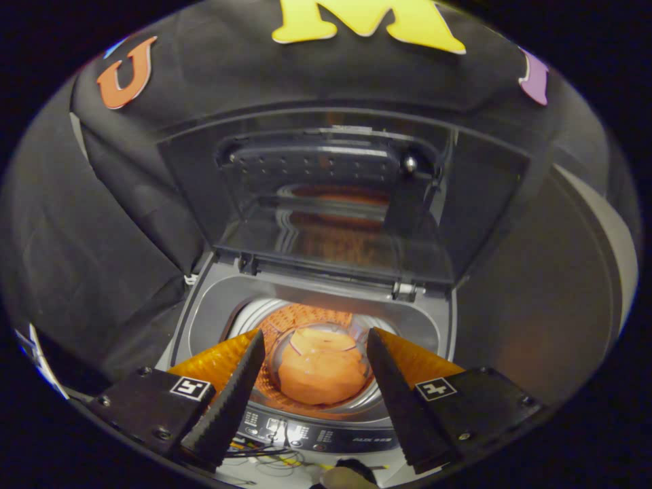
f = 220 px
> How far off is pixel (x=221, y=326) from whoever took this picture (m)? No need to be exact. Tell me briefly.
Its depth is about 0.27 metres.
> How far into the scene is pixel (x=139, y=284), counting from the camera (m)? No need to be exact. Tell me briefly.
About 0.72 metres.
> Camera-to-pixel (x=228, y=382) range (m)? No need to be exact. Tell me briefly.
Its depth is about 0.08 metres.
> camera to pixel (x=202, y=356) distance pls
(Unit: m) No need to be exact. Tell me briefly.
It's roughly 0.09 metres from the lens.
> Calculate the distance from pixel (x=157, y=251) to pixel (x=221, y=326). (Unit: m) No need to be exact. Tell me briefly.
Roughly 0.76 metres in a straight line.
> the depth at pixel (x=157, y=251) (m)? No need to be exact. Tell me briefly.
Close to 0.74 metres.
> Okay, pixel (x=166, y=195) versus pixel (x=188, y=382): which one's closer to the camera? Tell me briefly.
Pixel (x=188, y=382), I think.
